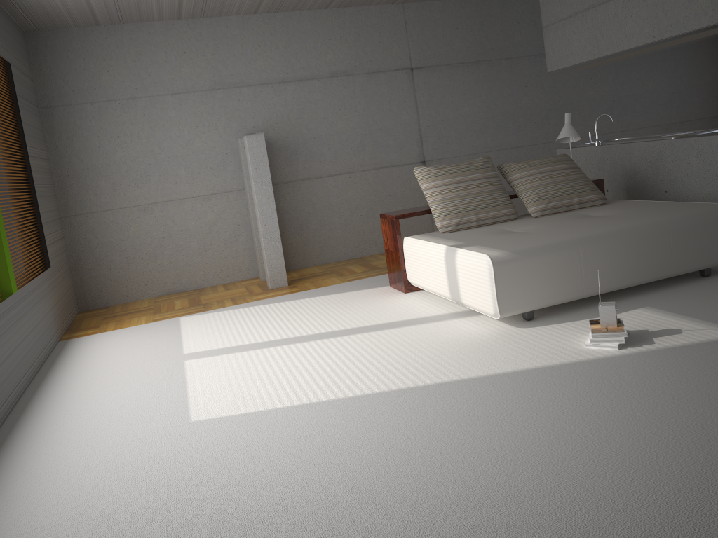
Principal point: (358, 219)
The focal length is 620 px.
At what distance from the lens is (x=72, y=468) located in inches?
118

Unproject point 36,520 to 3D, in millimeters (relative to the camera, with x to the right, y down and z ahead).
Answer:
(-1332, 1242, 2557)

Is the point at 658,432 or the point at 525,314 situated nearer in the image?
the point at 658,432

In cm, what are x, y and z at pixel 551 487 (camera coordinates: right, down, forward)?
(70, 98, 225)

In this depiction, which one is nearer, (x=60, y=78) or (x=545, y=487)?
(x=545, y=487)

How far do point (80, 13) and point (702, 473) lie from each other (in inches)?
259

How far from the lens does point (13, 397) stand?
405 centimetres

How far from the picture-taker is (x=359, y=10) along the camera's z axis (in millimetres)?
7808

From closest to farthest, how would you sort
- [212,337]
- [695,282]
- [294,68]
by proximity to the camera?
[695,282] → [212,337] → [294,68]

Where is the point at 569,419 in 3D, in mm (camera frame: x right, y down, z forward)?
(935, 890, 2749)

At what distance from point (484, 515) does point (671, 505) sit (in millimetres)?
613

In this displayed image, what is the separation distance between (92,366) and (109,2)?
3589mm

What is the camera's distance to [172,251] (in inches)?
287

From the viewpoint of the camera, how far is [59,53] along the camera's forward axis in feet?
22.4

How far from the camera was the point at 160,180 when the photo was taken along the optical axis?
23.7 ft

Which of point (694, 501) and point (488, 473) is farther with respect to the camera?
point (488, 473)

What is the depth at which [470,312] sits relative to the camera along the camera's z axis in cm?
470

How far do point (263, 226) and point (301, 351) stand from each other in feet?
8.33

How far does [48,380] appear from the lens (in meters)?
4.54

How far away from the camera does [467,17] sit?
825cm

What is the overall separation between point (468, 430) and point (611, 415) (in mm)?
626

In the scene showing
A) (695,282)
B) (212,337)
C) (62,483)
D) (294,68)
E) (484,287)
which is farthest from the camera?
(294,68)

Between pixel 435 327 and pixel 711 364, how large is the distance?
1803mm
